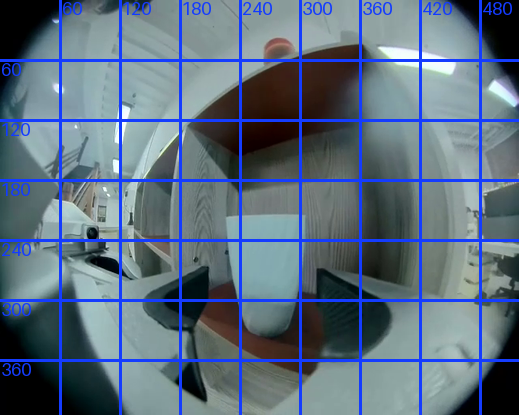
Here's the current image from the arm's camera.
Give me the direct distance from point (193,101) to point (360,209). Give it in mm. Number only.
872
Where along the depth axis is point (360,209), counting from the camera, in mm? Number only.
138
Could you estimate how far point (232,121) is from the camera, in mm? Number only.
159
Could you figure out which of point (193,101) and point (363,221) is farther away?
point (193,101)
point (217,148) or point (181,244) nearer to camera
point (181,244)
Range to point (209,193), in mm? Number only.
196
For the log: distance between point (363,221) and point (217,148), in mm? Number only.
266
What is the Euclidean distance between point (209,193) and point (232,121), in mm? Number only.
121
